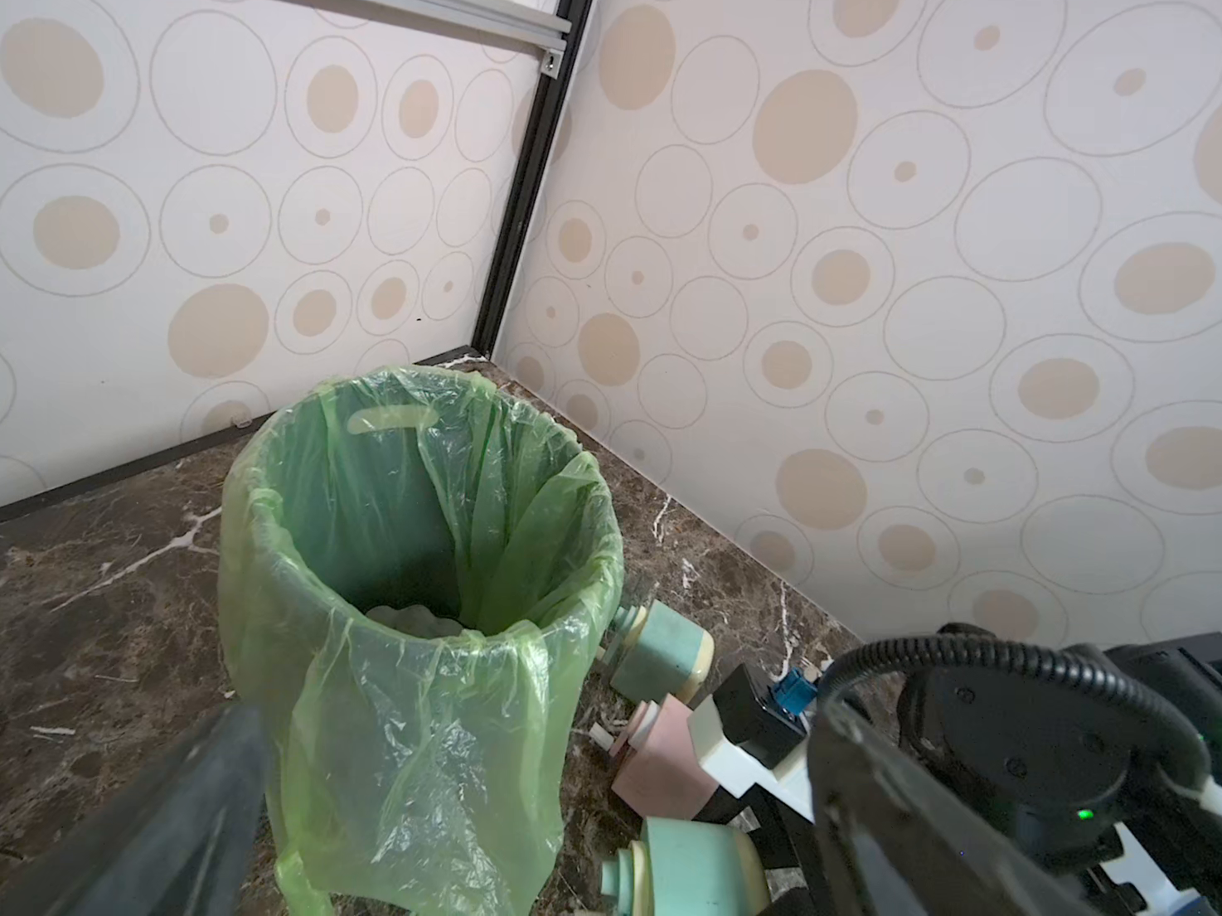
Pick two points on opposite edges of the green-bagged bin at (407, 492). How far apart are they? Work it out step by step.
Real size: about 17.8 cm
Opposite edges: (222, 641), (598, 641)
Size in pixels = 598 - 222 = 376 px
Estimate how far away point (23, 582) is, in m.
0.435
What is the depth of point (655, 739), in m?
0.408
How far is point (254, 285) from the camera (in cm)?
59.0
